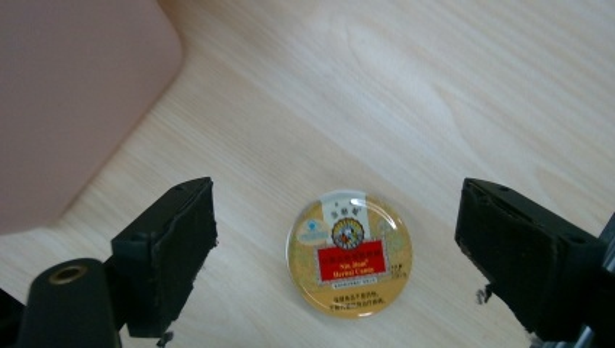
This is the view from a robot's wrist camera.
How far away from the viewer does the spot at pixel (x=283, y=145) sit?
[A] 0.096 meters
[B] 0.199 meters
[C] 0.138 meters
[B] 0.199 meters
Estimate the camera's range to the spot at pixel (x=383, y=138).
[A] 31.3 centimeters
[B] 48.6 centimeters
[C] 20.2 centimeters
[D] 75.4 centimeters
[C] 20.2 centimeters
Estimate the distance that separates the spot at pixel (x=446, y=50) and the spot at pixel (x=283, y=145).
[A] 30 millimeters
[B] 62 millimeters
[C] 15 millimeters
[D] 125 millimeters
[D] 125 millimeters
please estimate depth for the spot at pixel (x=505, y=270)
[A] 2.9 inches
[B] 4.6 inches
[A] 2.9 inches
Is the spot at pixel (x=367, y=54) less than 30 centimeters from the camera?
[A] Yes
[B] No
[A] Yes
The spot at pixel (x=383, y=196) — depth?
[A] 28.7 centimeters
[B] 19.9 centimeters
[B] 19.9 centimeters
